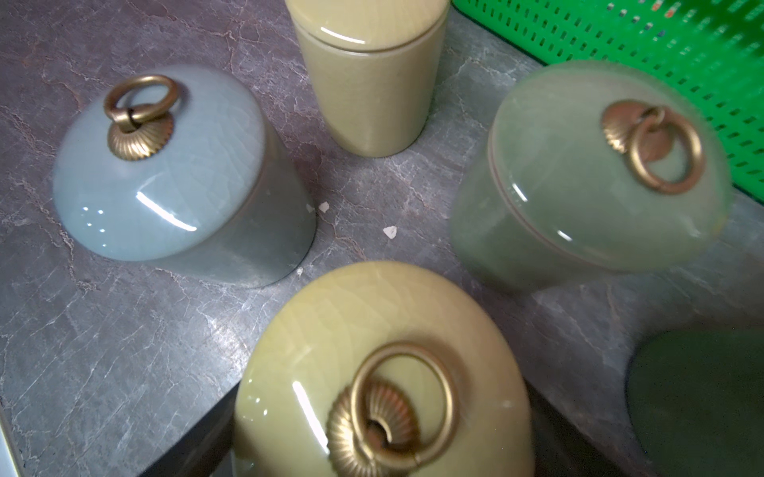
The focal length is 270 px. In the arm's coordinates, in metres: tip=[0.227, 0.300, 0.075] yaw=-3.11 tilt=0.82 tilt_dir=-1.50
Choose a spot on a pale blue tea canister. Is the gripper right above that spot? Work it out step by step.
Pale blue tea canister: pixel (179, 189)
Going straight down, the gripper lands at: (378, 386)
Gap right in the image ≈ -0.067 m
Gap up in the image ≈ 0.058 m
Image right, in the arm's axes = (cos(yaw), sin(yaw)) = (cos(-3.11), sin(-3.11)) = (-1.000, -0.032)
Image up, in the arm's axes = (-sin(yaw), cos(yaw)) = (0.032, -1.000)
Move = gap right · image right + gap up · image up = -0.067 · (-1.000, -0.032) + 0.058 · (0.032, -1.000) = (0.069, -0.056) m
New position = tip + move = (0.227, 0.300) + (0.069, -0.056) = (0.296, 0.244) m
Distance to move = √(0.069² + (-0.056)²) = 0.089 m
Lined up (within 0.02 m)? 0.089 ≥ 0.02, so no
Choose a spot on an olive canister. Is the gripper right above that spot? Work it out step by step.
Olive canister: pixel (595, 189)
Going straight down, the gripper lands at: (378, 386)
Gap right in the image ≈ 0.069 m
Gap up in the image ≈ 0.055 m
Image right, in the arm's axes = (cos(yaw), sin(yaw)) = (cos(-3.11), sin(-3.11)) = (-1.000, -0.032)
Image up, in the arm's axes = (-sin(yaw), cos(yaw)) = (0.032, -1.000)
Move = gap right · image right + gap up · image up = 0.069 · (-1.000, -0.032) + 0.055 · (0.032, -1.000) = (-0.067, -0.057) m
New position = tip + move = (0.227, 0.300) + (-0.067, -0.057) = (0.160, 0.243) m
Distance to move = √((-0.067)² + (-0.057)²) = 0.088 m
Lined up (within 0.02 m)? 0.088 ≥ 0.02, so no
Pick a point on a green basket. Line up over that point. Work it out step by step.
Green basket: pixel (693, 42)
Going straight down, the gripper lands at: (378, 386)
Gap right in the image ≈ 0.161 m
Gap up in the image ≈ 0.149 m
Image right, in the arm's axes = (cos(yaw), sin(yaw)) = (cos(-3.11), sin(-3.11)) = (-1.000, -0.032)
Image up, in the arm's axes = (-sin(yaw), cos(yaw)) = (0.032, -1.000)
Move = gap right · image right + gap up · image up = 0.161 · (-1.000, -0.032) + 0.149 · (0.032, -1.000) = (-0.156, -0.154) m
New position = tip + move = (0.227, 0.300) + (-0.156, -0.154) = (0.071, 0.146) m
Distance to move = √((-0.156)² + (-0.154)²) = 0.219 m
Lined up to begin with (within 0.02 m)? 0.219 ≥ 0.02, so no
